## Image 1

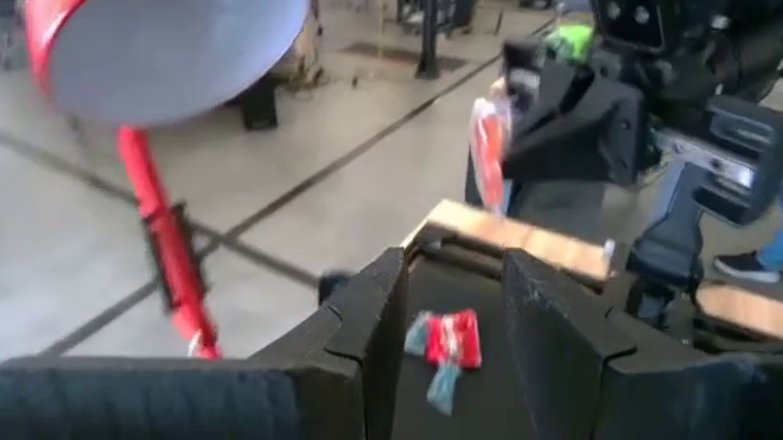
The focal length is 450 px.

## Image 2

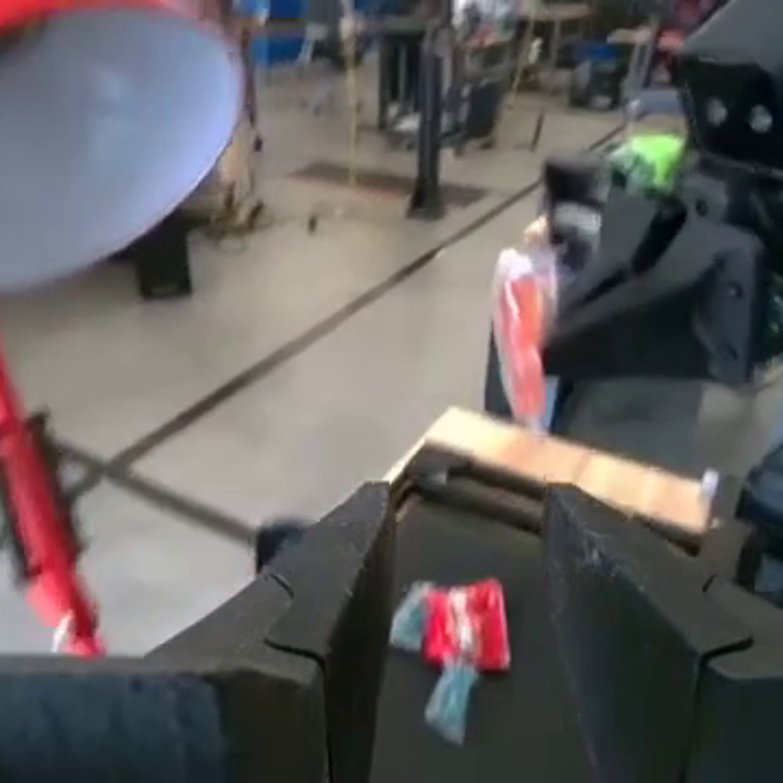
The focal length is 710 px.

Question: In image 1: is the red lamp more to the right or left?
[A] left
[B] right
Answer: [A] left

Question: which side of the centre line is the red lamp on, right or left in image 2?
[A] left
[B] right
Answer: [A] left

